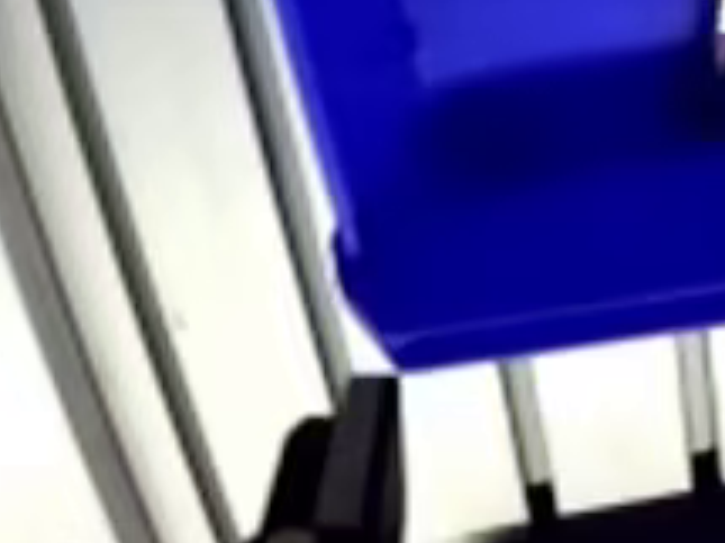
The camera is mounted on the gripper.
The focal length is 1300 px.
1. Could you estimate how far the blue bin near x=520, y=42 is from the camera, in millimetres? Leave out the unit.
312
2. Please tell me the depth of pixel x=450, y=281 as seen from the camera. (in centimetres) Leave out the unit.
29.5
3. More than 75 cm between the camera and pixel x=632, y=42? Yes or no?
no
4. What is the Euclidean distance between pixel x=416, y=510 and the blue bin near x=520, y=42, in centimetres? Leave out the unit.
15.2
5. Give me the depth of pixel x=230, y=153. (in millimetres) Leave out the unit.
340
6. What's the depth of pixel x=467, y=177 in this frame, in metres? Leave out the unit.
0.326
